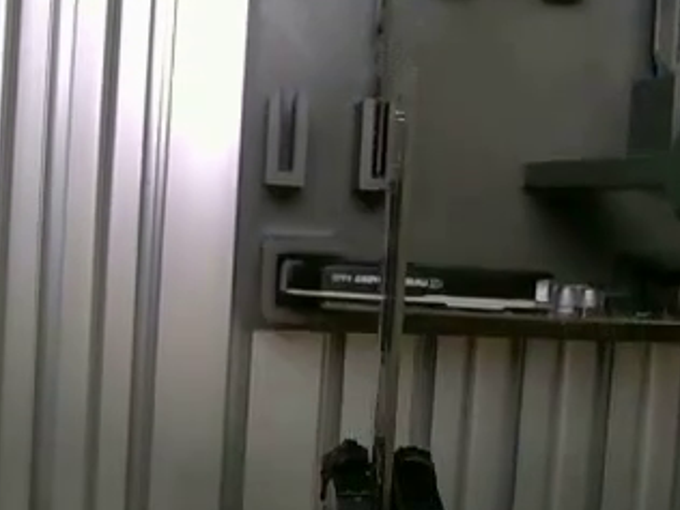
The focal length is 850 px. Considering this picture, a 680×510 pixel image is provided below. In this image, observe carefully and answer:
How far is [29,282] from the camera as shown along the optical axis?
338 mm

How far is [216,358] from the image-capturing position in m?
0.351

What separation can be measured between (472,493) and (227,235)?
0.153 m

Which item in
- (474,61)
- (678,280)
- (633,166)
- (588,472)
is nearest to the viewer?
(633,166)

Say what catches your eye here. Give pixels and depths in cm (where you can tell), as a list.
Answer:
- grey holder tray [483, 136]: 35.2 cm
- ram [390, 270]

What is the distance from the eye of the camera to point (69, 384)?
1.127 ft

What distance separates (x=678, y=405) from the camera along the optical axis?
0.380 m

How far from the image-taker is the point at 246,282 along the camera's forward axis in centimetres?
34.8

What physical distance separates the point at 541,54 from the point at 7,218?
229 mm

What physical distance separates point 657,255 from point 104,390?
0.239 m

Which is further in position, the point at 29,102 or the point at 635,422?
the point at 635,422

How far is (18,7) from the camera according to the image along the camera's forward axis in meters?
0.330

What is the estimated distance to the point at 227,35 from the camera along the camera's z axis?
0.341 meters

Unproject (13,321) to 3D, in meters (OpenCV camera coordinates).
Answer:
(-0.132, 0.027, 0.339)

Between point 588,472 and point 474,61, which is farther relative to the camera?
point 588,472

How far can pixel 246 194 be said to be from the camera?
0.343 m

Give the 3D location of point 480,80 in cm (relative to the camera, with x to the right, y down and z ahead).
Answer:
(5.8, -7.2, 35.0)

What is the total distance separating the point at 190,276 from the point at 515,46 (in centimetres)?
16.4
